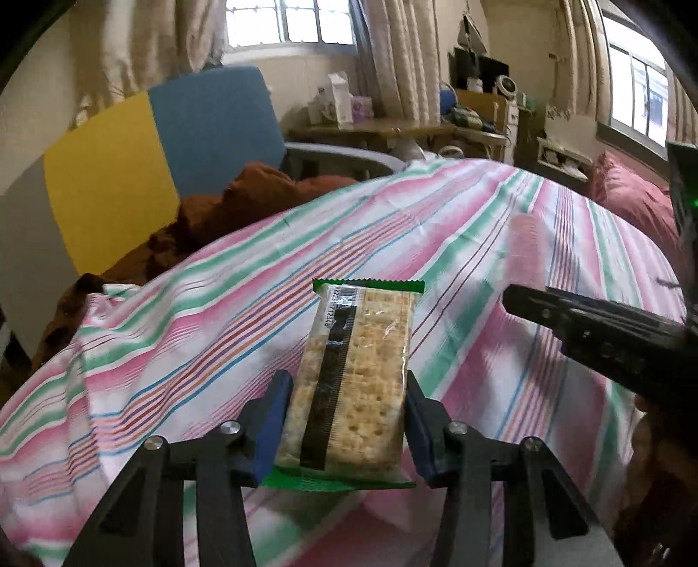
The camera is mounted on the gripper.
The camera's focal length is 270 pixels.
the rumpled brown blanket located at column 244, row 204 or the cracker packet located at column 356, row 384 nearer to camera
The cracker packet is closer.
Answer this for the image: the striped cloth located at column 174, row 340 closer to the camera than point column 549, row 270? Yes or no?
yes
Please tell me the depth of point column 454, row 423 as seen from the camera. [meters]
That's 0.075 m.
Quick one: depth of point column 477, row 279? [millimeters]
I'd say 203 mm.
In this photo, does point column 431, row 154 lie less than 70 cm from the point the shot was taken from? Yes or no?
no
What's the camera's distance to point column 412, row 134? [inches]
That's 30.1 in.
